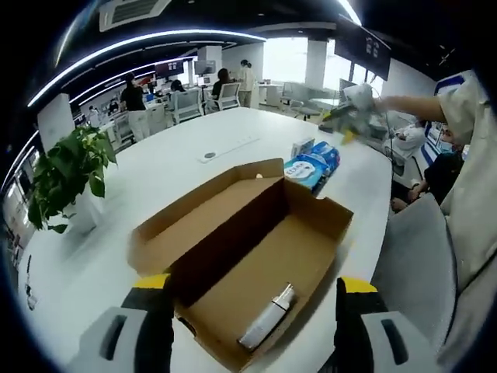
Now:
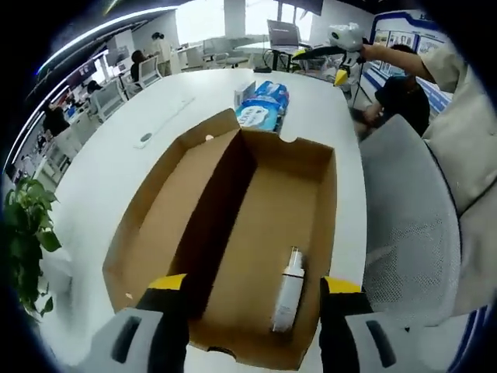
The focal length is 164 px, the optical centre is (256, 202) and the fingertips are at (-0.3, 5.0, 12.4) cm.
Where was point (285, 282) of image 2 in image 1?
[270, 308]
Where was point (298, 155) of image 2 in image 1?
[323, 212]
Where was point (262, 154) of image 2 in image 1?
[294, 203]
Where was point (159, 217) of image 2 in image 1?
[195, 220]
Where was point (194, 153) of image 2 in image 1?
[242, 184]
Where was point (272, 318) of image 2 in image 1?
[245, 332]
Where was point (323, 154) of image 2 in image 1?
[343, 216]
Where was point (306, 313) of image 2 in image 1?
[274, 338]
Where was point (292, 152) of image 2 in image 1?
[318, 208]
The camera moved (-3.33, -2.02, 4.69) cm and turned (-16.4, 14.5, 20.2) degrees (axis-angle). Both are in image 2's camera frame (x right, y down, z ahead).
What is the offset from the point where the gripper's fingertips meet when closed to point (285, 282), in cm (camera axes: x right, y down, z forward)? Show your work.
In image 1: (270, 308)
Lens distortion: too large to triangulate
Estimated depth ≈ 18.8 cm
Right of the camera ≈ 3.6 cm
Down from the camera ≈ 10.0 cm
From the fingertips = (right, down, depth) - fingertips = (3.6, 10.0, 18.8) - (-0.3, 5.0, 12.4) = (3.9, 5.0, 6.4) cm
If I closed now, would that point be between the fingertips? no
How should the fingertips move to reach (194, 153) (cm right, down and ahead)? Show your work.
In image 1: (242, 184)
Lens distortion: too large to triangulate
Estimated depth ≈ 28.1 cm
Right of the camera ≈ -11.6 cm
Down from the camera ≈ -9.2 cm
From the fingertips = (right, down, depth) - fingertips = (-11.6, -9.2, 28.1) - (-0.3, 5.0, 12.4) = (-11.3, -14.2, 15.7) cm
If I closed now, would that point be between the fingertips? no
